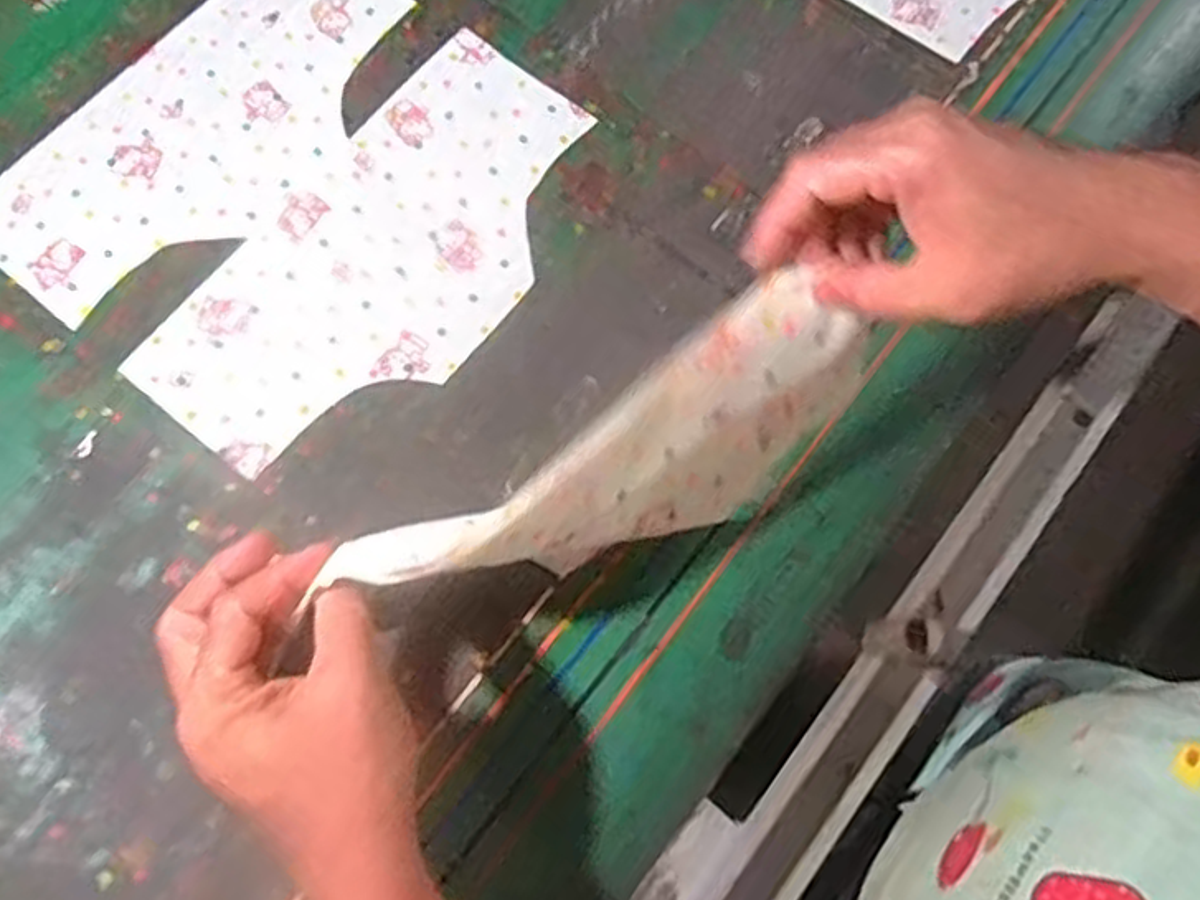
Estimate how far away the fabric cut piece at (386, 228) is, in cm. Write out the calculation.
Endpoints: (207, 449), (564, 98)
True size ≈ 30.2 cm
Size in the image = √((564 - 207)² + (449 - 98)²) = 501 px
Focal length ≈ 1010 px
Distance = focal length · true size / size in the image = 1010 · 30.2 / 501 = 60.9 cm
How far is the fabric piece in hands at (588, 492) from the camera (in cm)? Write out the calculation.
Endpoints: (302, 608), (812, 282)
True size ≈ 28.9 cm
Size in the image = √((812 - 302)² + (608 - 282)²) = 605 px
Distance = focal length · true size / size in the image = 1010 · 28.9 / 605 = 48.2 cm
